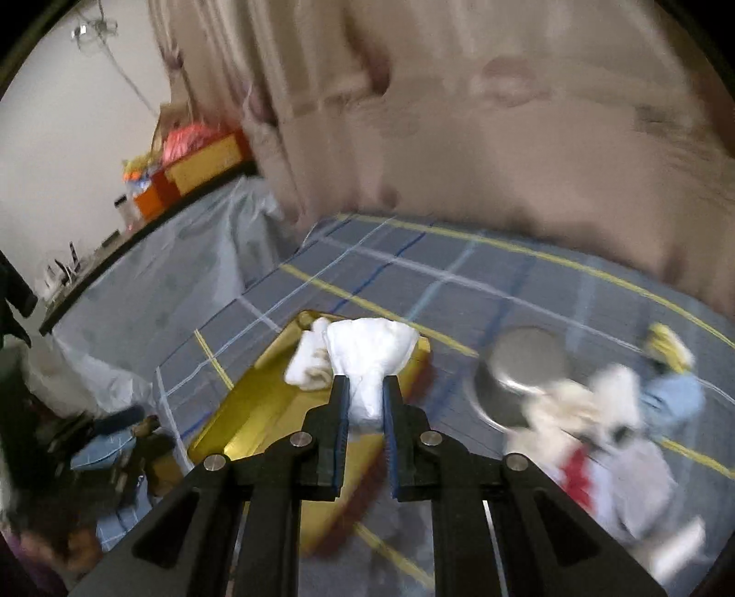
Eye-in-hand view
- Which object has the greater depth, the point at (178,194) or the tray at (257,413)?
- The point at (178,194)
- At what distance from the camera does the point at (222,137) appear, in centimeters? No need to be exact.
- About 69 centimeters
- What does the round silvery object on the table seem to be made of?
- Shiny metal
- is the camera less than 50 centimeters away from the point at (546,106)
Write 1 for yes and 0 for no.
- 1
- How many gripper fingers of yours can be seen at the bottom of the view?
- Two of my gripper fingers can be seen.
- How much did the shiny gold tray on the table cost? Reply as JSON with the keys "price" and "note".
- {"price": null, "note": "The photo can't show what the gold tray cost."}
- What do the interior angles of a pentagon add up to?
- 540 degrees
